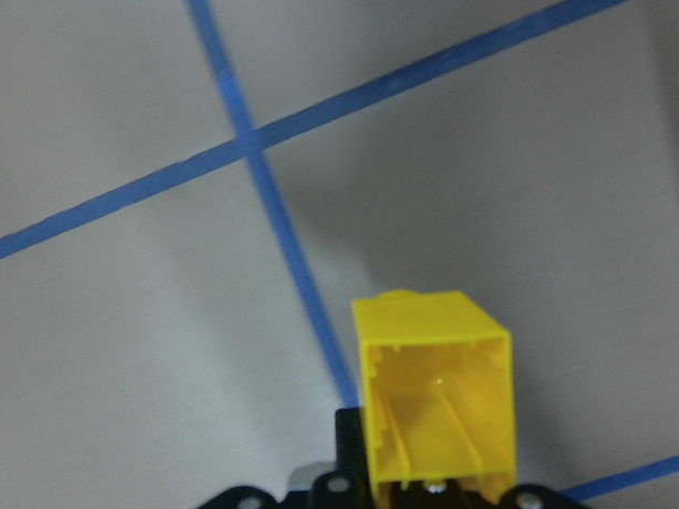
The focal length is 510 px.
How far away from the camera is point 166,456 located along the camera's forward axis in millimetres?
286

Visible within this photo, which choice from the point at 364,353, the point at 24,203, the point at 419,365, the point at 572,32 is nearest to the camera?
the point at 364,353

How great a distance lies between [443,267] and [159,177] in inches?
5.91

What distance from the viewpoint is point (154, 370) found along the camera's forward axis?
0.276 m

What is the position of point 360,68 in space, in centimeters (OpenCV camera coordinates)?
(1.0, -8.8, 23.9)

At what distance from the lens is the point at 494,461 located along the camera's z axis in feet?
0.395

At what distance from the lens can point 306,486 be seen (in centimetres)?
12.9

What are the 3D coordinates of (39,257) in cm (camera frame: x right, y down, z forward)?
(-15.7, 0.1, 26.5)

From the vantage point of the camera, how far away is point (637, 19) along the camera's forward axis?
228 millimetres

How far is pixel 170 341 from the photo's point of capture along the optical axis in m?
0.273

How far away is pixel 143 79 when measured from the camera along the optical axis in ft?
0.799

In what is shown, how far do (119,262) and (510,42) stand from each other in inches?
8.68

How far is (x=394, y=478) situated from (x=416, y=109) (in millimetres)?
175

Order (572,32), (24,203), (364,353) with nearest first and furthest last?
1. (364,353)
2. (572,32)
3. (24,203)

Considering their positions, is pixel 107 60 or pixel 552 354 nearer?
pixel 107 60

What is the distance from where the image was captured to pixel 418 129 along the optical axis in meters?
0.243

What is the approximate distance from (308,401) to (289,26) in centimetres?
19.1

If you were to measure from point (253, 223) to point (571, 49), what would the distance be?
6.73 inches

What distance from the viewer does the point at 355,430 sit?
0.144 m

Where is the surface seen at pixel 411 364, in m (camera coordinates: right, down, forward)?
(0.021, 0.032, 0.149)

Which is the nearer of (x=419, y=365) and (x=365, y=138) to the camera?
(x=419, y=365)

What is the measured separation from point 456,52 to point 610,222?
112mm

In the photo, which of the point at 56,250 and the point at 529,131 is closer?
the point at 529,131
